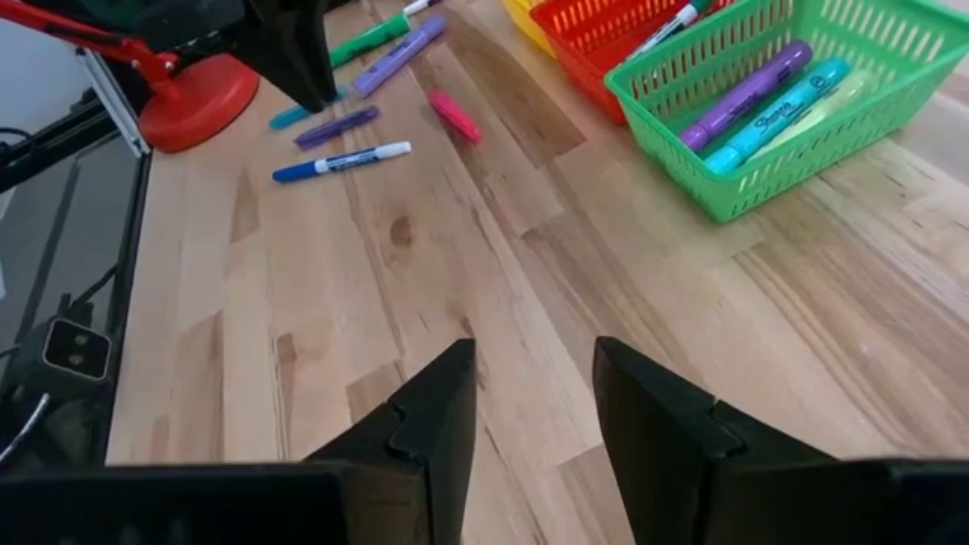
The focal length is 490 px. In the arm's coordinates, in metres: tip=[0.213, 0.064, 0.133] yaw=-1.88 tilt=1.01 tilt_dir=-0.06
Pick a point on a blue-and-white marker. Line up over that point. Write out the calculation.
Blue-and-white marker: at (344, 161)
Spot straight below the gripper: (634, 486)
Gap right in the image ≈ -0.202 m
Gap up in the image ≈ 0.275 m
Image right, in the arm's axes = (cos(yaw), sin(yaw)) = (cos(-1.88), sin(-1.88)) = (-0.304, -0.953)
Image up, in the arm's axes = (-sin(yaw), cos(yaw)) = (0.953, -0.304)
Move = gap right × image right + gap up × image up = -0.202 × (-0.304, -0.953) + 0.275 × (0.953, -0.304) = (0.323, 0.109) m
New position = tip + move = (0.213, 0.064) + (0.323, 0.109) = (0.536, 0.173) m
Length of the move = √(0.323² + 0.109²) = 0.341 m
Lined up already (within 0.02 m)? 0.341 ≥ 0.02, so no
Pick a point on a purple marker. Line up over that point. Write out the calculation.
Purple marker: at (792, 59)
Spot straight below the gripper: (634, 486)
Gap right in the image ≈ 0.139 m
Gap up in the image ≈ 0.241 m
Image right, in the arm's axes = (cos(yaw), sin(yaw)) = (cos(-1.88), sin(-1.88)) = (-0.304, -0.953)
Image up, in the arm's axes = (-sin(yaw), cos(yaw)) = (0.953, -0.304)
Move = gap right × image right + gap up × image up = 0.139 × (-0.304, -0.953) + 0.241 × (0.953, -0.304) = (0.187, -0.206) m
New position = tip + move = (0.213, 0.064) + (0.187, -0.206) = (0.400, -0.142) m
Length of the move = √(0.187² + (-0.206)²) = 0.278 m
Lined up already (within 0.02 m)? 0.278 ≥ 0.02, so no
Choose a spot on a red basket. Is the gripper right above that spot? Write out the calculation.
Red basket: at (597, 29)
Spot straight below the gripper: (634, 486)
Gap right in the image ≈ 0.027 m, after correcting for the viewing angle (in raw pixels, the point is left of the landing spot)
Gap up in the image ≈ 0.336 m
Image right, in the arm's axes = (cos(yaw), sin(yaw)) = (cos(-1.88), sin(-1.88)) = (-0.304, -0.953)
Image up, in the arm's axes = (-sin(yaw), cos(yaw)) = (0.953, -0.304)
Move = gap right × image right + gap up × image up = 0.027 × (-0.304, -0.953) + 0.336 × (0.953, -0.304) = (0.312, -0.128) m
New position = tip + move = (0.213, 0.064) + (0.312, -0.128) = (0.525, -0.064) m
Length of the move = √(0.312² + (-0.128)²) = 0.337 m
Lined up (within 0.02 m)? 0.337 ≥ 0.02, so no
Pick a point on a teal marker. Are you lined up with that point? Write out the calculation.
Teal marker: at (825, 76)
Spot straight below the gripper: (634, 486)
Gap right in the image ≈ 0.150 m
Gap up in the image ≈ 0.217 m
Image right, in the arm's axes = (cos(yaw), sin(yaw)) = (cos(-1.88), sin(-1.88)) = (-0.304, -0.953)
Image up, in the arm's axes = (-sin(yaw), cos(yaw)) = (0.953, -0.304)
Move = gap right × image right + gap up × image up = 0.150 × (-0.304, -0.953) + 0.217 × (0.953, -0.304) = (0.161, -0.209) m
New position = tip + move = (0.213, 0.064) + (0.161, -0.209) = (0.374, -0.145) m
Length of the move = √(0.161² + (-0.209)²) = 0.264 m
Lined up (within 0.02 m)? 0.264 ≥ 0.02, so no
